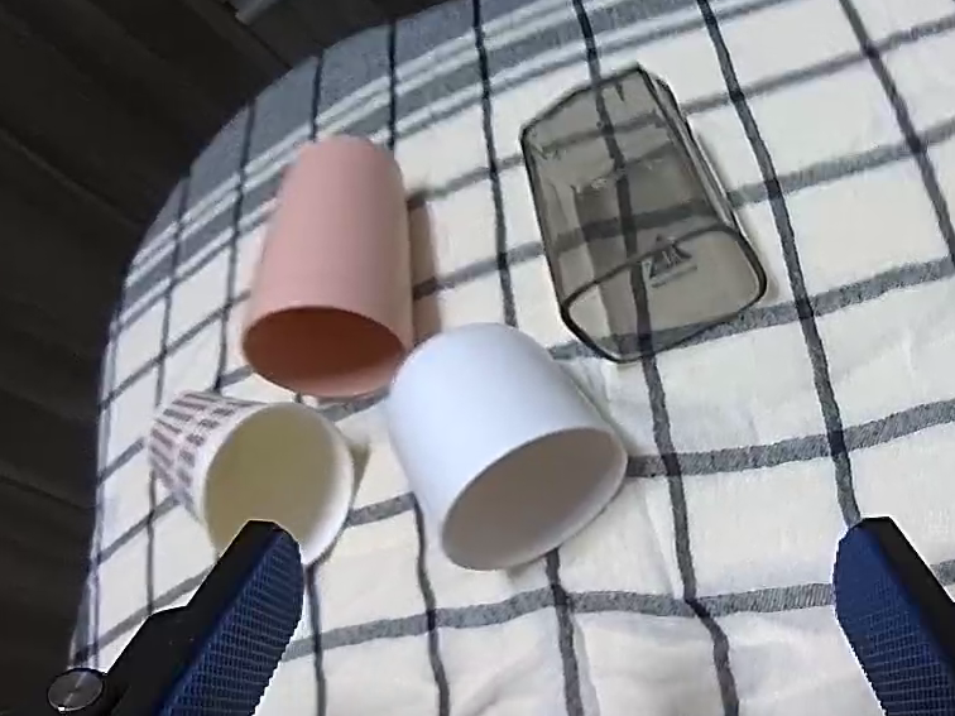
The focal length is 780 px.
Viewed in portrait after a clockwise quarter-turn, does the patterned paper cup seen at (260, 465) lie toward the bottom or top?
=> top
Would the smoky square cup seen at (639, 231) be on the left or right hand side of a person looking over the camera's shoulder?
=> right
With sorted(objs, key=lambda o: o.x), would the smoky square cup seen at (639, 231) appear after or before a detection at the image's centre column?
=> after
Which way, right or left in the camera view, would the patterned paper cup seen at (260, 465) need to slide to close the horizontal gap with the white cup seen at (500, 446)?
=> right
Suppose the image is mirrored top-to-bottom; is the smoky square cup seen at (639, 231) then positioned lower in it than the patterned paper cup seen at (260, 465)?
=> yes
